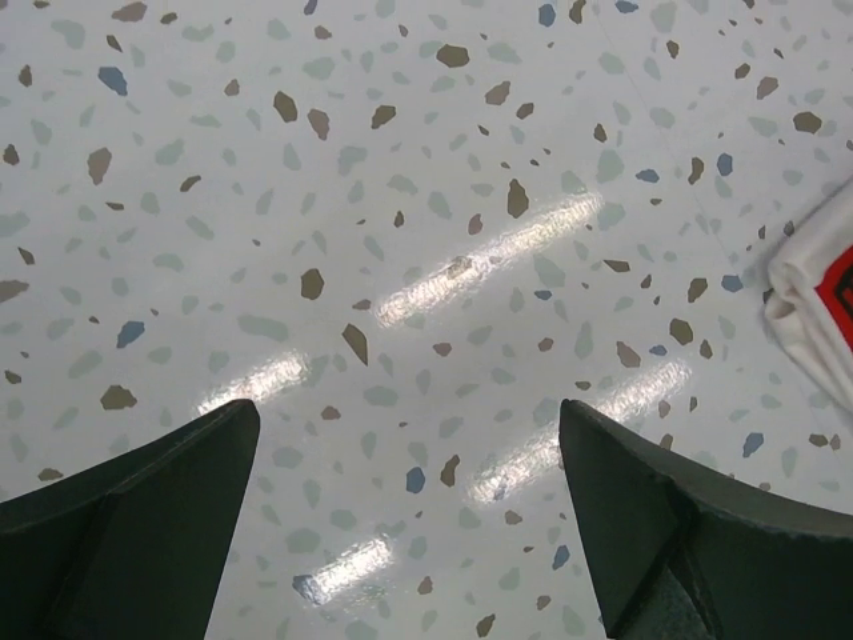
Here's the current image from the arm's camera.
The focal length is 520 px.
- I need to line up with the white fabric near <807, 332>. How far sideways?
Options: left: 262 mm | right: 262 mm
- right: 262 mm
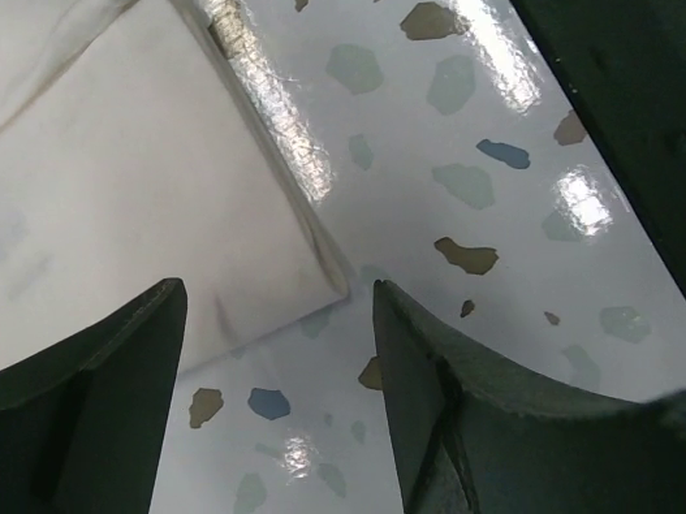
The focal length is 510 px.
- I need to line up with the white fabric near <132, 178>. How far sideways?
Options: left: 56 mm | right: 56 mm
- left: 56 mm
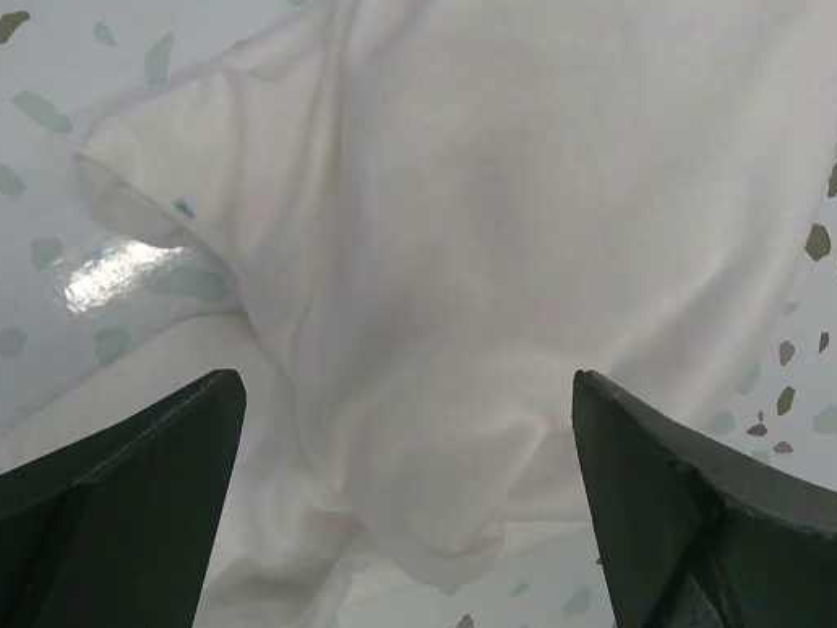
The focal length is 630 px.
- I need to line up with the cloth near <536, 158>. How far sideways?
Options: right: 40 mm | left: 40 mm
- right: 40 mm
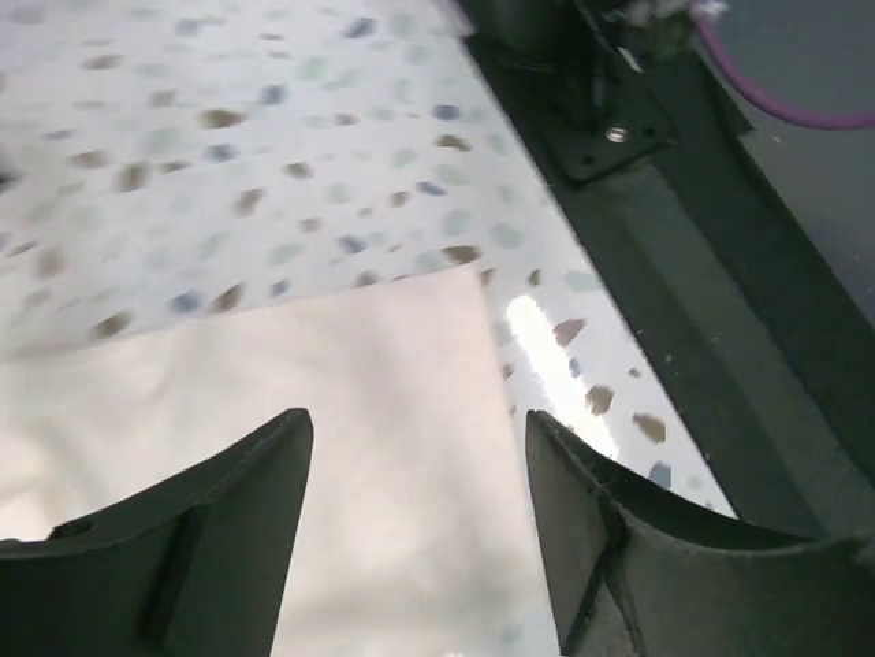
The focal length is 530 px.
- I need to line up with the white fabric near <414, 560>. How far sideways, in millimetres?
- Left: 8 mm
